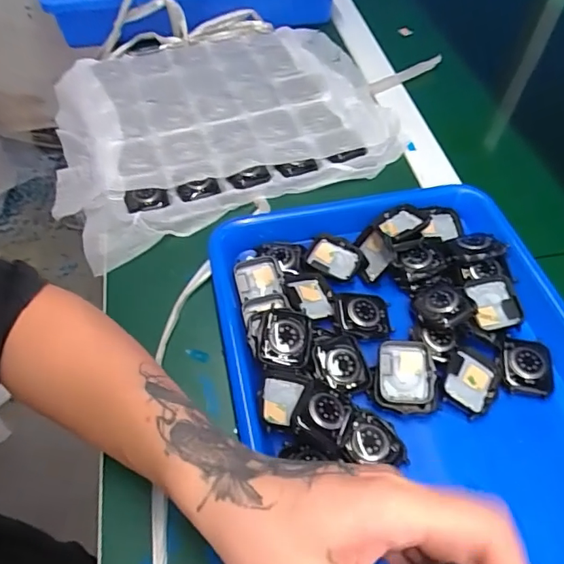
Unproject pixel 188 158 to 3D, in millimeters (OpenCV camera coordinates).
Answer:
(-93, -122, 492)

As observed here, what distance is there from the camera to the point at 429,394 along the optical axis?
342 mm

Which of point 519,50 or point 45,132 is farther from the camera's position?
point 45,132

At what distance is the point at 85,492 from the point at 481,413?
3.296 ft

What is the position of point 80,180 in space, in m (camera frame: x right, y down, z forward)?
(-0.202, -0.102, 0.499)

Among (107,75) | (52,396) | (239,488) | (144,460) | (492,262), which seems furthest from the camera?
(107,75)

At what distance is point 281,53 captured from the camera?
618 mm

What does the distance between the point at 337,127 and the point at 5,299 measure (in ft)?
1.155

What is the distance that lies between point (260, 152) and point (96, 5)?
0.335m

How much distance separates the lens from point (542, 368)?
351 millimetres

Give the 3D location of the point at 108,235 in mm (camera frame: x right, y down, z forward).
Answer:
(-152, -41, 437)

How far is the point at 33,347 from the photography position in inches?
12.16

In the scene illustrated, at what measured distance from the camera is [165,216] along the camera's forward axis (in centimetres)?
44.3

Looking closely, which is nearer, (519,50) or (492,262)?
(492,262)

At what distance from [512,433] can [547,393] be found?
40mm

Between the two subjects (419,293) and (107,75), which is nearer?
(419,293)

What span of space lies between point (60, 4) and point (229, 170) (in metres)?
0.343

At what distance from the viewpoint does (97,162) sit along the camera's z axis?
0.491 metres

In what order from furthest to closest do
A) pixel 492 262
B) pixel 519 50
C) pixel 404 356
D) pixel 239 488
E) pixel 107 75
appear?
1. pixel 519 50
2. pixel 107 75
3. pixel 492 262
4. pixel 404 356
5. pixel 239 488

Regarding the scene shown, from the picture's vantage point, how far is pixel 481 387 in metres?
0.354

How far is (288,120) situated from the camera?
53.7cm

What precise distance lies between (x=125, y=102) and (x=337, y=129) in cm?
24.0

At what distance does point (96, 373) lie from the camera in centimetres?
28.3
